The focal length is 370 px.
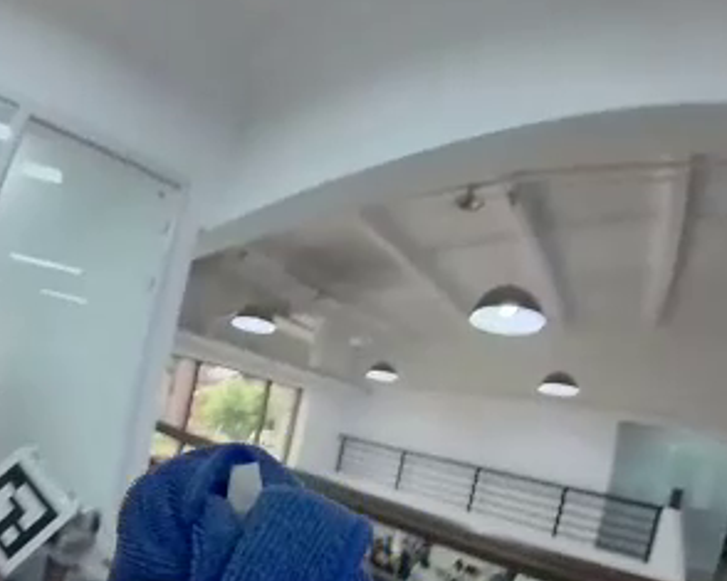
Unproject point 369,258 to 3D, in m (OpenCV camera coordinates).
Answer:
(0.087, -0.433, 5.291)

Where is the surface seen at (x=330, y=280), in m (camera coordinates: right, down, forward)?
(-0.503, -0.160, 5.949)

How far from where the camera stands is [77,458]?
135.9 cm

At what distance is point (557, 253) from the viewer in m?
4.75

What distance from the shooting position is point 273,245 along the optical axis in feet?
16.84

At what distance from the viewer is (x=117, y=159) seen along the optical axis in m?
1.76

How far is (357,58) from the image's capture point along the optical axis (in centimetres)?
192.9

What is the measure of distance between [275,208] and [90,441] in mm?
1510

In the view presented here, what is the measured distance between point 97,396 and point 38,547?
1.80 m

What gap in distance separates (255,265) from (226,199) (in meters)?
3.52

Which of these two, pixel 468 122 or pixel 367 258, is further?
pixel 367 258

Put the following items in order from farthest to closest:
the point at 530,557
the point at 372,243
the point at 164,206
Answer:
the point at 372,243
the point at 164,206
the point at 530,557

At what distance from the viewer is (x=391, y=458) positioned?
22.409 feet

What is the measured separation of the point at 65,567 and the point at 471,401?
7.02 m

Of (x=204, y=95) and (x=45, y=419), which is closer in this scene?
(x=45, y=419)

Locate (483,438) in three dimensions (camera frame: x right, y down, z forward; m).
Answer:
(2.147, 2.401, 6.224)

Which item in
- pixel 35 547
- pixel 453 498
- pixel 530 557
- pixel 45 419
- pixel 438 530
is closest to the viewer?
pixel 35 547

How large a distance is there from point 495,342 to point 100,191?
638.4 cm

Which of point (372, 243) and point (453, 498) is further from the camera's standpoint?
point (453, 498)

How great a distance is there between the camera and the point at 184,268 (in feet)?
6.51

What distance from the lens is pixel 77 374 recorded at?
4.740ft

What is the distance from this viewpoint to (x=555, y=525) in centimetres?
497.4

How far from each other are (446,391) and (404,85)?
6080mm
